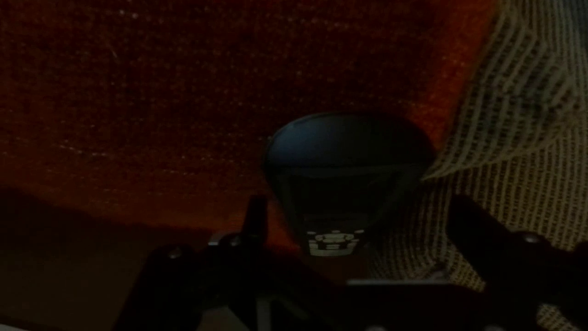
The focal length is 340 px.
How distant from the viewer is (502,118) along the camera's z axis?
0.14 m

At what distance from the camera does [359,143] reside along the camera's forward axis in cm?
13.6

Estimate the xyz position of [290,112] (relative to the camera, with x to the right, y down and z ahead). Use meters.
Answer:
(-0.002, -0.023, 0.142)

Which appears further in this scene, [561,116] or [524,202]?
[524,202]

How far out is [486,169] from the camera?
0.695 feet

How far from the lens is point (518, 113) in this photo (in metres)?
0.14

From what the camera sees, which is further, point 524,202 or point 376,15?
point 524,202

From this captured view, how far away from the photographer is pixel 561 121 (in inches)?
5.27

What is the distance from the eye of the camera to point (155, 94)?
0.450ft

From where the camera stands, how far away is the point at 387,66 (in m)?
0.13

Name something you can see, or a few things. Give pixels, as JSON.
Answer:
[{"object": "black remote controller", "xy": [344, 193]}]

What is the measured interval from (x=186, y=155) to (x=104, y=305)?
10.65 inches

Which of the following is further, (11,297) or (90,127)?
(11,297)

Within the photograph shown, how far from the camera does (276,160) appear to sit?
142 mm

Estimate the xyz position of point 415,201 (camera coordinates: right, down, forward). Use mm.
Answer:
(77, 21, 216)

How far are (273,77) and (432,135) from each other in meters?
0.07

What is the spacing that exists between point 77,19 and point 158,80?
3.4 cm

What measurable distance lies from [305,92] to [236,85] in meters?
0.03
